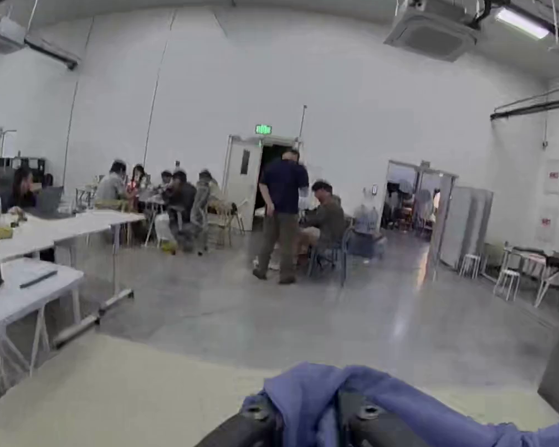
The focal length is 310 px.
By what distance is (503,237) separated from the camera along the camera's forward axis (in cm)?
654.9

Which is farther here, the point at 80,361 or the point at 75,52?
the point at 75,52

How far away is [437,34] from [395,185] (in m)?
4.48

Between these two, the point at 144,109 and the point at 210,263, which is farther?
the point at 144,109

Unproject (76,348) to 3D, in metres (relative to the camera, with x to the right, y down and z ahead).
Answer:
(-0.781, 0.447, 0.978)

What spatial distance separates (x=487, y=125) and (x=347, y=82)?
11.558ft

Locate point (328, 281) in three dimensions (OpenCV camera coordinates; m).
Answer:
(0.656, 0.776, 4.129)

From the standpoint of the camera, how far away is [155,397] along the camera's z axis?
82.9 centimetres

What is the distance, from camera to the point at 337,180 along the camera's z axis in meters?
6.74

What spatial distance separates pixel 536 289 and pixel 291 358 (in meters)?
6.24

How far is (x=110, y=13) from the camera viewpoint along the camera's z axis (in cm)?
641.7

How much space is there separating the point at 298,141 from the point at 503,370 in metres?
5.71

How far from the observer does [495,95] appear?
616.6 cm

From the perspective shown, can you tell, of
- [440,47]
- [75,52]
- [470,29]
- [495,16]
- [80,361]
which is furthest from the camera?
[75,52]

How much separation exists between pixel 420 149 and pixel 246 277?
5.02m

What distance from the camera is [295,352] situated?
7.314 feet

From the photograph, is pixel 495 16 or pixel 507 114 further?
pixel 507 114

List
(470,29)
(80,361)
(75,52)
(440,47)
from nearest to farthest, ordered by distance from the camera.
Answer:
(80,361) < (470,29) < (440,47) < (75,52)

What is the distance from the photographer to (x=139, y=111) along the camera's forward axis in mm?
6740

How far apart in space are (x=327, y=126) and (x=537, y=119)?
5.62 meters

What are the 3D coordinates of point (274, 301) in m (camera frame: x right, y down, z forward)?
(-0.057, 0.800, 3.175)

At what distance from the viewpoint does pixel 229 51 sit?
21.287 feet

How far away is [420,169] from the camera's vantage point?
6575 mm
